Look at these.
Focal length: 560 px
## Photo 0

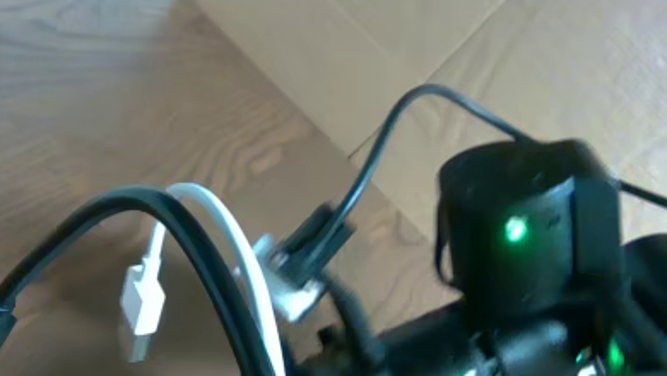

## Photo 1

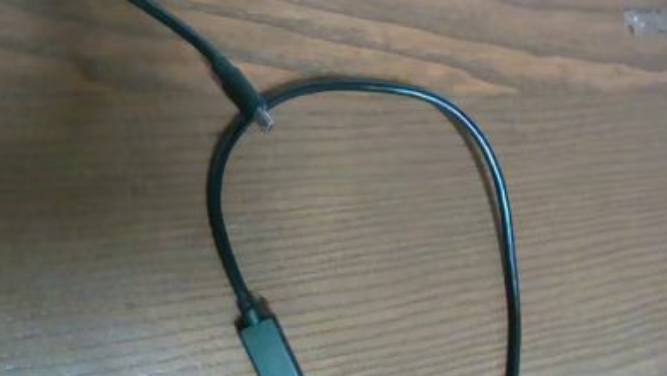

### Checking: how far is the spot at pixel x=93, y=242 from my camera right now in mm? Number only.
181

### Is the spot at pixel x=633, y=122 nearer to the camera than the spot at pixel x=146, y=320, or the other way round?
spot at pixel x=146, y=320

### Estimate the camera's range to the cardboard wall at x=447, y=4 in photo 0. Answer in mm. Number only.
850

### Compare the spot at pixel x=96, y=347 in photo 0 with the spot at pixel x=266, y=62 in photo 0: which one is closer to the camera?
spot at pixel x=96, y=347 in photo 0

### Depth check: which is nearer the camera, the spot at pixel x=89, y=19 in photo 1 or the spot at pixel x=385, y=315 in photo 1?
spot at pixel x=89, y=19 in photo 1

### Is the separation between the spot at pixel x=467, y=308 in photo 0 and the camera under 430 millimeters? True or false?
True

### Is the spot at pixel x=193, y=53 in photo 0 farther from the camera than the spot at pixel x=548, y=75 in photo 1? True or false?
True

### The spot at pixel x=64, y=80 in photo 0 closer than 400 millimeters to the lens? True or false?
False

